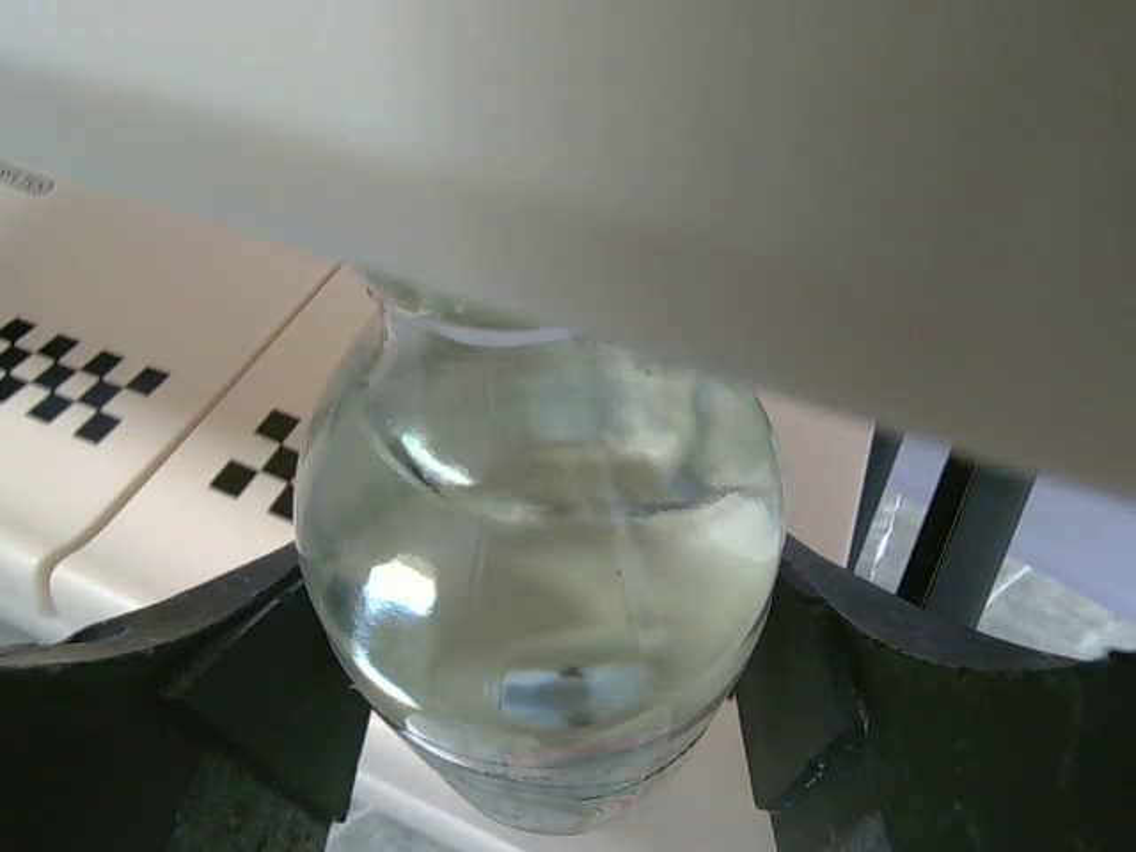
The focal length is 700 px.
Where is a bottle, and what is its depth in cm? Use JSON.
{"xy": [542, 510], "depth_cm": 7.4}
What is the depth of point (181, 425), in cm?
25.3
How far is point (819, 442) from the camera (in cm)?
24.7
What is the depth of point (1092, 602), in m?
0.454
